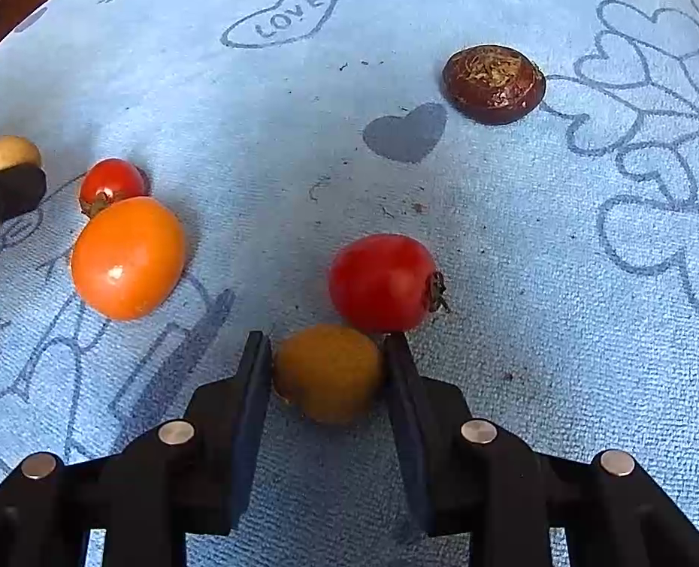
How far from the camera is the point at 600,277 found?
131mm

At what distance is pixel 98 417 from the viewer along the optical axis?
124 millimetres

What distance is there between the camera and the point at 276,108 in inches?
7.47

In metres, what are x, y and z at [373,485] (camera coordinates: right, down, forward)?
(0.007, 0.052, 0.110)

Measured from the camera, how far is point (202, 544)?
103 millimetres

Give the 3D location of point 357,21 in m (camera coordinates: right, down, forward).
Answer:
(0.006, -0.140, 0.219)

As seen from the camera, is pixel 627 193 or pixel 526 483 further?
pixel 627 193

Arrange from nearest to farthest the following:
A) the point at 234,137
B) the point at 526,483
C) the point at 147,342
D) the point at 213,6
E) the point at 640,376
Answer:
the point at 526,483, the point at 640,376, the point at 147,342, the point at 234,137, the point at 213,6

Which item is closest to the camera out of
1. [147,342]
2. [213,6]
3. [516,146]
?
[147,342]

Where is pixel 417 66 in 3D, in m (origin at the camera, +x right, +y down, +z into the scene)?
(0.032, -0.099, 0.194)

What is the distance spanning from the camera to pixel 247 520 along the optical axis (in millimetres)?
107

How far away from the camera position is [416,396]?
92mm

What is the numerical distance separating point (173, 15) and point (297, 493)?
291 millimetres

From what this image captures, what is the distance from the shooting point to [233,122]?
0.189 meters

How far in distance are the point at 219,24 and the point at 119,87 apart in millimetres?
71

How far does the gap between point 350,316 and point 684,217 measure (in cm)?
12.7

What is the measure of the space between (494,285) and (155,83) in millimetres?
198

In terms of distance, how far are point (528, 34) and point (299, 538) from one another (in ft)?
0.774

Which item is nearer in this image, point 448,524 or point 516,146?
point 448,524

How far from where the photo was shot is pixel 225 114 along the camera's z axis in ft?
0.632

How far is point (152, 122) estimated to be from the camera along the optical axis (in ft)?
0.649

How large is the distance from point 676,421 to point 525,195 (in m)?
0.092
